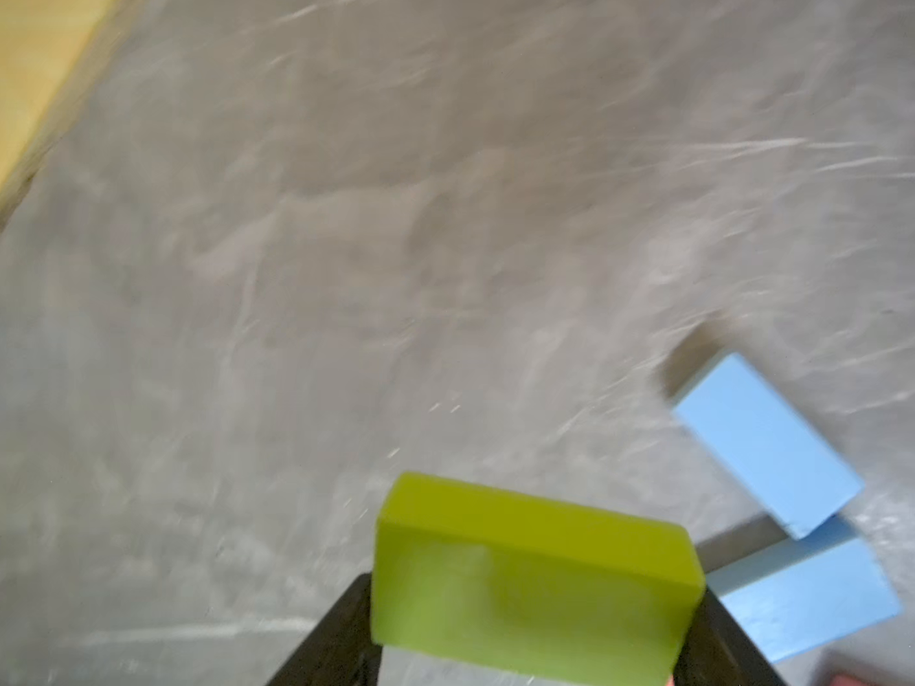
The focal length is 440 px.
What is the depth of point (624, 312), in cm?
17.5
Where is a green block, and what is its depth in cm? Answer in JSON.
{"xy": [523, 584], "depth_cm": 7.5}
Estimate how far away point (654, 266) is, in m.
0.172
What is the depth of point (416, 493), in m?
0.079
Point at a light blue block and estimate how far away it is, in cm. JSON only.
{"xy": [799, 479], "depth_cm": 15.2}
